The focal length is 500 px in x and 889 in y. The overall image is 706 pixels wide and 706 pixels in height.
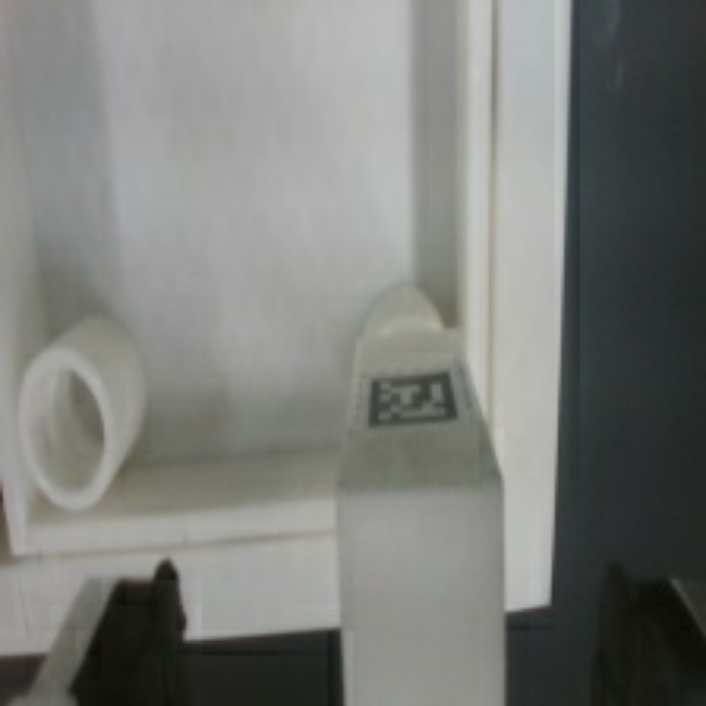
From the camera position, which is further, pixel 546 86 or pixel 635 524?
pixel 635 524

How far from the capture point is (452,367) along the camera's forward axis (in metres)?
0.129

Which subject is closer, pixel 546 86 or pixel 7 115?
pixel 546 86

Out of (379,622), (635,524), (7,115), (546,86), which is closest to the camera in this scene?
(379,622)

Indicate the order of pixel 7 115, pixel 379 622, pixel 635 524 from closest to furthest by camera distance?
pixel 379 622 → pixel 7 115 → pixel 635 524

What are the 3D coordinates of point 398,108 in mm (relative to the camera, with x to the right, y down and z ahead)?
(14, -46, 171)

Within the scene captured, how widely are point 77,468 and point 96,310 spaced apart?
0.108 ft

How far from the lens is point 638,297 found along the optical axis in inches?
7.20

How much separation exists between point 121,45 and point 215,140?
35 millimetres

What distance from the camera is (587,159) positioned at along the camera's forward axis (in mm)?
175

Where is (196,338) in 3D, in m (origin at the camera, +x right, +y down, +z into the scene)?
(-0.059, -0.002, 0.184)

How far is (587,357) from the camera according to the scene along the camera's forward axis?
18.7 centimetres

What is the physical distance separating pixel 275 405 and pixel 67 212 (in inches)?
3.25

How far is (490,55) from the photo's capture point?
0.143 meters

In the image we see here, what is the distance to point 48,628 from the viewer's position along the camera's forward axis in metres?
0.173

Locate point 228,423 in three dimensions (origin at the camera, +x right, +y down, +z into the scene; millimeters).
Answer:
(-49, 16, 188)

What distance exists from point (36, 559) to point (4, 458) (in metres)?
0.022

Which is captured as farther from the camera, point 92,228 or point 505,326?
point 92,228

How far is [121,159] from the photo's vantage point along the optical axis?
175mm

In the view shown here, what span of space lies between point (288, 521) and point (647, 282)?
0.138 m

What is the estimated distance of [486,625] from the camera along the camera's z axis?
9.4 centimetres

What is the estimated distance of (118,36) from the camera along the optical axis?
16.9 cm

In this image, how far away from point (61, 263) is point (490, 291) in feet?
0.493
